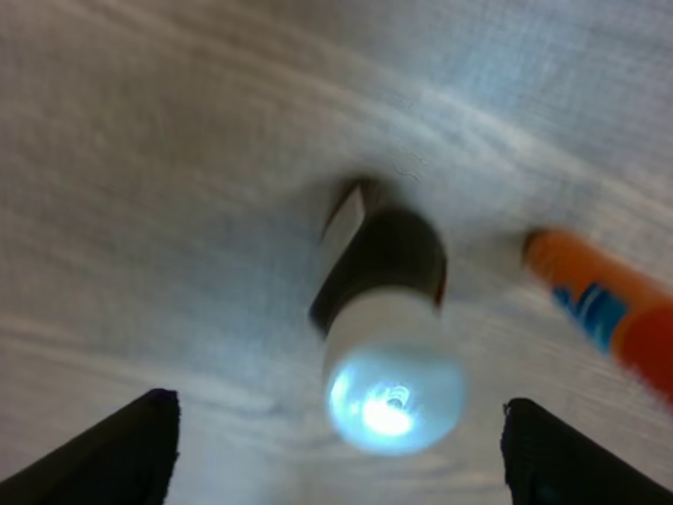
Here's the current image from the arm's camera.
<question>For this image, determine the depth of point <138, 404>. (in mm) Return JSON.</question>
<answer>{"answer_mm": 82}</answer>
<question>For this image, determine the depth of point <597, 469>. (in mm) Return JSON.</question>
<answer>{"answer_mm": 64}</answer>
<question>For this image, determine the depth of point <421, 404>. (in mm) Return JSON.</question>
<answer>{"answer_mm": 89}</answer>
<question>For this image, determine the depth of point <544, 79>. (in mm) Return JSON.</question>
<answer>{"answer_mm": 173}</answer>
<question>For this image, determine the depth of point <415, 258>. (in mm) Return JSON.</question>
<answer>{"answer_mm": 124}</answer>
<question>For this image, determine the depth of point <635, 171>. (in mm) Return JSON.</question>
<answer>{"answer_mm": 184}</answer>
